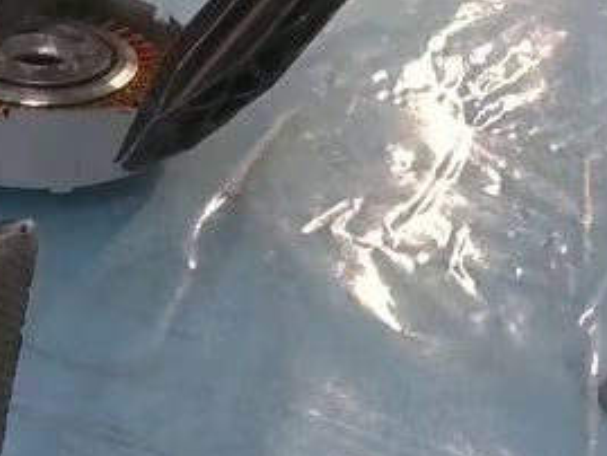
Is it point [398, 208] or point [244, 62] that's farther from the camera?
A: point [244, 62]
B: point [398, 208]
B
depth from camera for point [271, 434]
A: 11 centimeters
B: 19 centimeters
B
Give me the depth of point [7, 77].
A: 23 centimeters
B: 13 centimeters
A
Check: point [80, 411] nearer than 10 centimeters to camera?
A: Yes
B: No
B
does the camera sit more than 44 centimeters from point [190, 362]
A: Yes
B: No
B
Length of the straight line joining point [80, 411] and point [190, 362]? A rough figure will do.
3 centimeters
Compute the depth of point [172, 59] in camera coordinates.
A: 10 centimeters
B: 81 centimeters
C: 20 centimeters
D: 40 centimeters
C
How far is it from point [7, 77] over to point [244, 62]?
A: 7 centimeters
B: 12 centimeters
A
